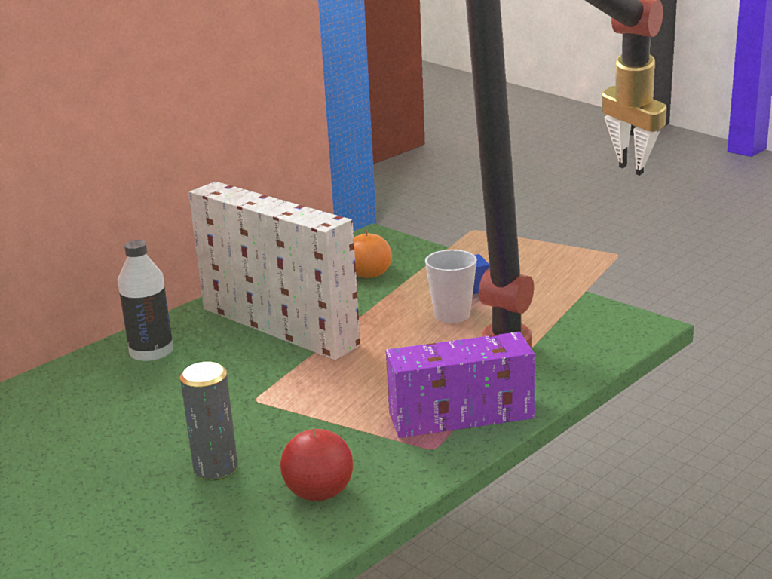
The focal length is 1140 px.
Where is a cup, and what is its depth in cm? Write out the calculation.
Location: (451, 283)
Opposite edges: (450, 249), (450, 322)
Apparent span = 322 - 249 = 73 px
True span ≈ 11.0 cm
Depth = focal length · true span / apparent span = 1140 · 11.0 / 73 = 171.8 cm
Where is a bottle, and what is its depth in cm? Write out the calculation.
Location: (144, 304)
Opposite edges: (134, 240), (152, 358)
Apparent span = √((152 - 134)² + (358 - 240)²) = 119 px
True span ≈ 17.2 cm
Depth = focal length · true span / apparent span = 1140 · 17.2 / 119 = 164.8 cm
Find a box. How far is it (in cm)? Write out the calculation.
Location: (461, 384)
Opposite edges: (388, 394), (534, 374)
Apparent span = √((534 - 388)² + (394 - 374)²) = 147 px
True span ≈ 18.1 cm
Depth = focal length · true span / apparent span = 1140 · 18.1 / 147 = 140.4 cm
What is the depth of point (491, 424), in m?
1.422
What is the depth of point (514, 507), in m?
2.400
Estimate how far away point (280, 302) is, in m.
1.628
